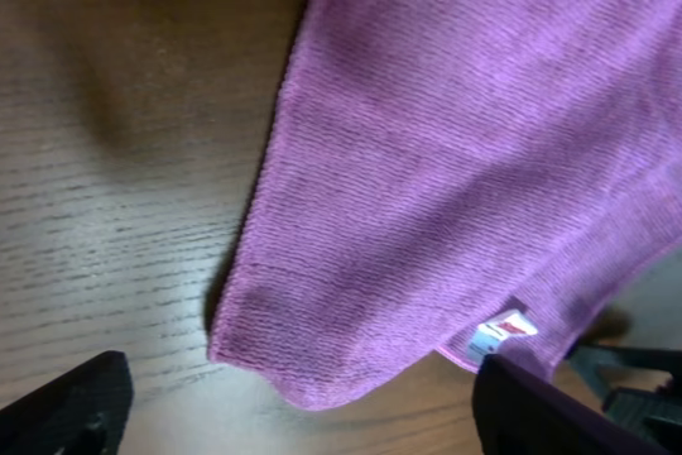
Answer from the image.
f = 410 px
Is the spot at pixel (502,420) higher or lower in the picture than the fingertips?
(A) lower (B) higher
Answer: (A)
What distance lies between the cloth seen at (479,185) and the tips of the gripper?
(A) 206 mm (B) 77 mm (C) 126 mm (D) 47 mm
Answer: (C)
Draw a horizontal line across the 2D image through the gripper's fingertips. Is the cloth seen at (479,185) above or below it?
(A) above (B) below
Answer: (A)
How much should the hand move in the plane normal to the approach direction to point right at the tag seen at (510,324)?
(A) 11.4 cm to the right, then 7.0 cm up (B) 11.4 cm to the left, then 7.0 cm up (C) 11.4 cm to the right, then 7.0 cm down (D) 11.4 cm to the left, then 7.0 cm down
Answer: (C)
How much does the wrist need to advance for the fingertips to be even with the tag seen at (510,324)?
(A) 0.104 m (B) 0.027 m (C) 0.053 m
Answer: (A)
